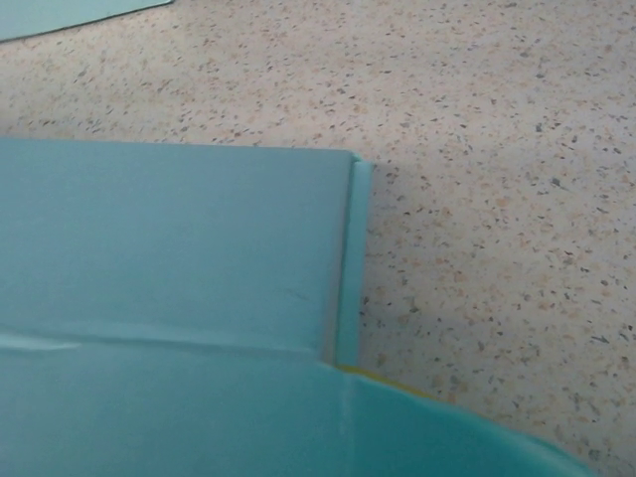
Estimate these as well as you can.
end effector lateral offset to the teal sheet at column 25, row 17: 7.2 inches to the left
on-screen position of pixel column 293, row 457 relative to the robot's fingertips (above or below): below
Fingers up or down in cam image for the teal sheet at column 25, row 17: up
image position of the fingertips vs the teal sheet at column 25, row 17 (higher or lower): lower
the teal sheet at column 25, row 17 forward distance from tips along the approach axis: 8.1 inches
